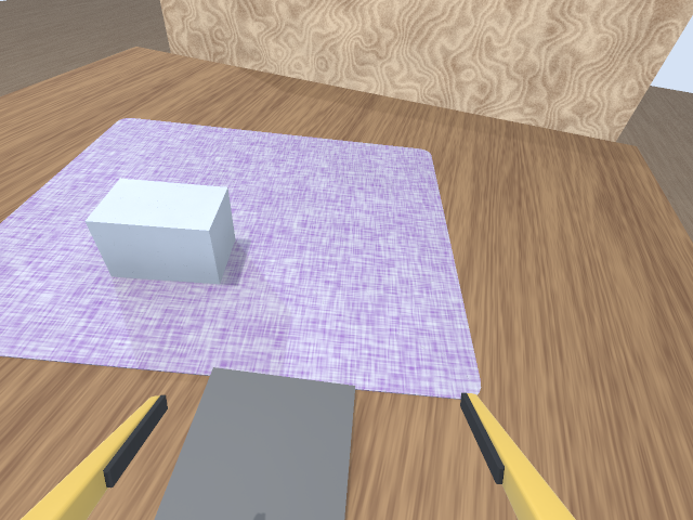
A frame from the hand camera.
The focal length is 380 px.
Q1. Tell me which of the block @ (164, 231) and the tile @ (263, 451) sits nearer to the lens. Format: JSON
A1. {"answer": "tile"}

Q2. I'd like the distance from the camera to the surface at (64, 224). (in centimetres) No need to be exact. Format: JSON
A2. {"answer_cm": 31}

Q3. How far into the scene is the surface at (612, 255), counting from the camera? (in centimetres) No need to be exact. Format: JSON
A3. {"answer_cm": 35}

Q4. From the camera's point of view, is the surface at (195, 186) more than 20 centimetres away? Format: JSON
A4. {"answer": true}

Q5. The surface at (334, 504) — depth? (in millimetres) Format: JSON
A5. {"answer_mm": 183}

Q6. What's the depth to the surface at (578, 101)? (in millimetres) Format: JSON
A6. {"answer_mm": 598}

